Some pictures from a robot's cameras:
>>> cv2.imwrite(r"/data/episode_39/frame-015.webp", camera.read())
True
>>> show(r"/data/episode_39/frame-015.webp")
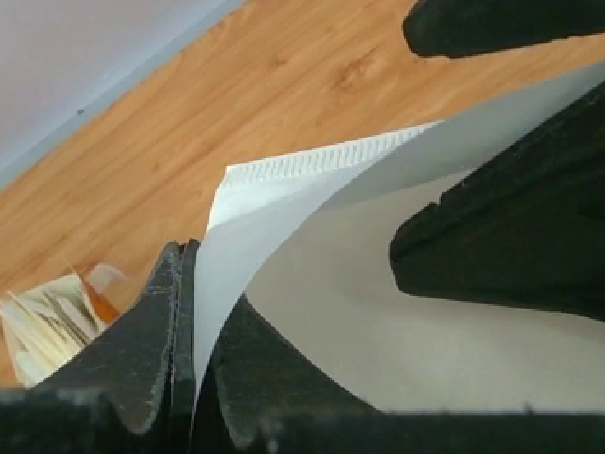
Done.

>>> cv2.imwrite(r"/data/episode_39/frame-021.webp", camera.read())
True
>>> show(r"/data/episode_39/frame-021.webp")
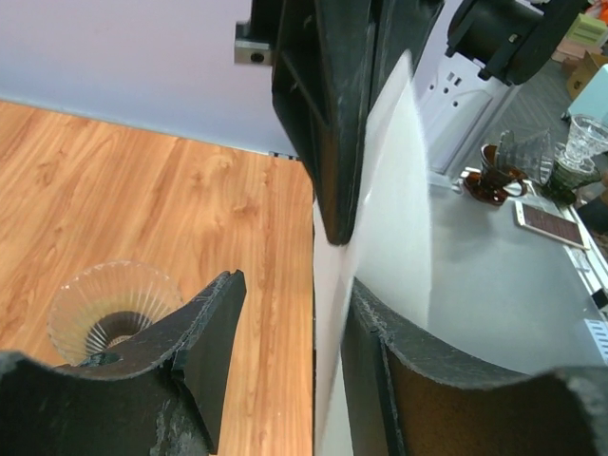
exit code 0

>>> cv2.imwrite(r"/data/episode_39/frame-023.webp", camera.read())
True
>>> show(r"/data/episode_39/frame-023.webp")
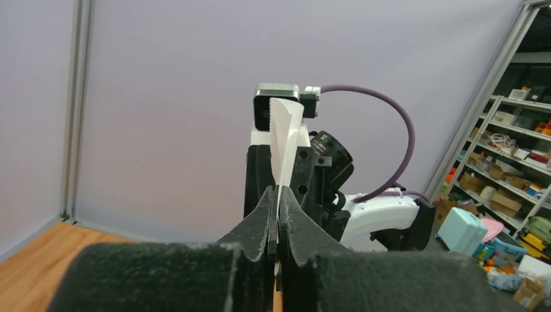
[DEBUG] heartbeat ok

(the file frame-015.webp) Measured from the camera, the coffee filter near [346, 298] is 14.1 centimetres away.
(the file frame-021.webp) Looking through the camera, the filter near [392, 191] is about 12.3 centimetres away.
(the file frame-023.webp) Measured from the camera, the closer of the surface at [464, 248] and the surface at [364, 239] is the surface at [364, 239].
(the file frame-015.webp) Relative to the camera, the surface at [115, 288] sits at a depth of 58.0 centimetres.
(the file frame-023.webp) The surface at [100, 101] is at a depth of 76.2 centimetres.
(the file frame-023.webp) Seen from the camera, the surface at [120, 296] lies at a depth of 2.9 centimetres.
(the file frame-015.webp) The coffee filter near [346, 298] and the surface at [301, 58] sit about 54.5 centimetres from each other.
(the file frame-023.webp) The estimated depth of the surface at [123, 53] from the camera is 72.4 centimetres.
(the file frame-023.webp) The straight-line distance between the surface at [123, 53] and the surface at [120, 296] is 84.7 centimetres.
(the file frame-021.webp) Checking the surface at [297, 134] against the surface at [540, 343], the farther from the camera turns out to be the surface at [540, 343].
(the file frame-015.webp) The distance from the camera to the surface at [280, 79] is 65.1 centimetres.
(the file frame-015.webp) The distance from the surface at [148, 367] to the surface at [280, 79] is 58.8 centimetres.
